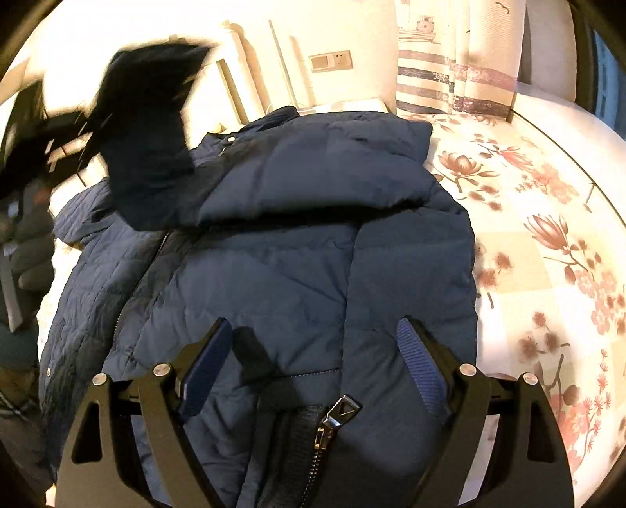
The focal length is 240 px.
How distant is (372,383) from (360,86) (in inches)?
43.83

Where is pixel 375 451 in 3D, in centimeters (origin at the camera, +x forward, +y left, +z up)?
(7.8, -2.6, -8.5)

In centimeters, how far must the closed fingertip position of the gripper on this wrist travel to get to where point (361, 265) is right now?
4.3

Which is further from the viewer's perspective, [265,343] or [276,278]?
[276,278]

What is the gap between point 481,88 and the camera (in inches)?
9.58

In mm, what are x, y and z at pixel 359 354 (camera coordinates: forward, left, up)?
(110, -22, -47)

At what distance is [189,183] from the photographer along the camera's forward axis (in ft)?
0.569

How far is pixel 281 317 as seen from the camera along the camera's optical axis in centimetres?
13.2

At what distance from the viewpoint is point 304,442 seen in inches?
3.45

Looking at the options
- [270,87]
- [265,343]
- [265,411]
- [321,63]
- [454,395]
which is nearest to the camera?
[454,395]

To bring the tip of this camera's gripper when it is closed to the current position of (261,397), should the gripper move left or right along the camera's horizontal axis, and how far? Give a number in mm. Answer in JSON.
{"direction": "left", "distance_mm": 28}

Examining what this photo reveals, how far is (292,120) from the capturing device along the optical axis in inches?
13.08

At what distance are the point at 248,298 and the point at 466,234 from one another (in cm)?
14.4

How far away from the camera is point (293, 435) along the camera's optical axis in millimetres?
91

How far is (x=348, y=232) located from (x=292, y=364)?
3.59 inches

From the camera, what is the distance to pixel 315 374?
10.9cm

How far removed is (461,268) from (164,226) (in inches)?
8.72

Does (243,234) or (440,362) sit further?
(243,234)

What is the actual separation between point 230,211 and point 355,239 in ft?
0.303

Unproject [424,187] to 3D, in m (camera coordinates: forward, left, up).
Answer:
(0.151, -0.077, 0.050)

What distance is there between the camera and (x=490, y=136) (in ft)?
0.834

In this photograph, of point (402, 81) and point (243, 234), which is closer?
point (243, 234)

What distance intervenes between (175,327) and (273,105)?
3.670 feet

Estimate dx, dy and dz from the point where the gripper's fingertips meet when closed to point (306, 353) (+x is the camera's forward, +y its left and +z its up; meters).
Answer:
(-0.012, 0.005, -0.012)

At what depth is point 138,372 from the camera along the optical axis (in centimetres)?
12.3

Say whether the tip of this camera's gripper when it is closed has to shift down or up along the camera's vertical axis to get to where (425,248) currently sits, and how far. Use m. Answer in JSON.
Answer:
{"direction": "up", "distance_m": 0.042}

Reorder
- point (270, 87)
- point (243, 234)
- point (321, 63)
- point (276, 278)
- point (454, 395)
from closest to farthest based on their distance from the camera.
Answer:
point (454, 395) < point (276, 278) < point (243, 234) < point (321, 63) < point (270, 87)
